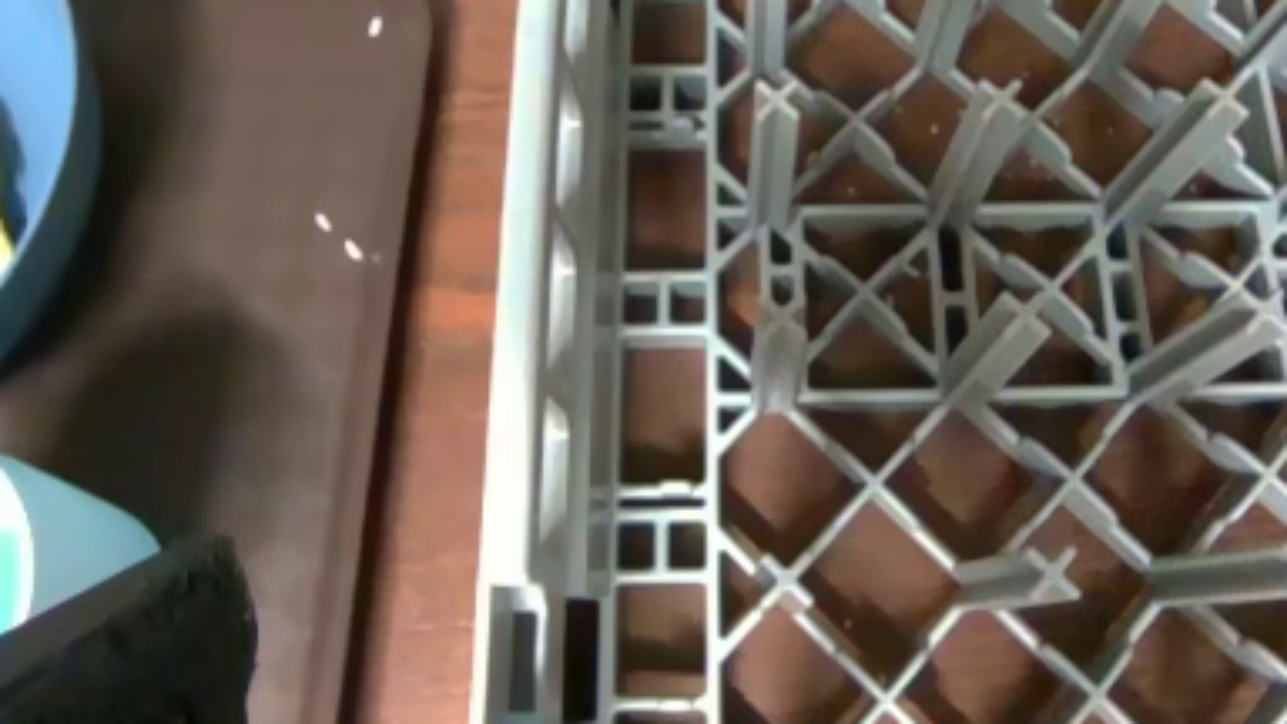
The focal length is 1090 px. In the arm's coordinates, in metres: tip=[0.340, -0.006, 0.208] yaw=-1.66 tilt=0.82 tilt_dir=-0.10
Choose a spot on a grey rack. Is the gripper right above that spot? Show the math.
Grey rack: at (1047, 232)
Where the gripper would land: (760, 663)
Gap right in the picture ≈ 0.085 m
Gap up in the picture ≈ 0.119 m
Picture right, in the arm's axes = (cos(yaw), sin(yaw)) = (cos(-1.66), sin(-1.66)) = (-0.089, -0.996)
Picture up, in the arm's axes = (-sin(yaw), cos(yaw)) = (0.996, -0.089)
Move = gap right * picture right + gap up * picture up = 0.085 * (-0.089, -0.996) + 0.119 * (0.996, -0.089) = (0.111, -0.095) m
New position = tip + move = (0.340, -0.006) + (0.111, -0.095) = (0.451, -0.101) m
Distance to move = sqrt(0.111^2 + (-0.095)^2) = 0.146 m
Lined up (within 0.02 m)? 0.146 >= 0.02, so no
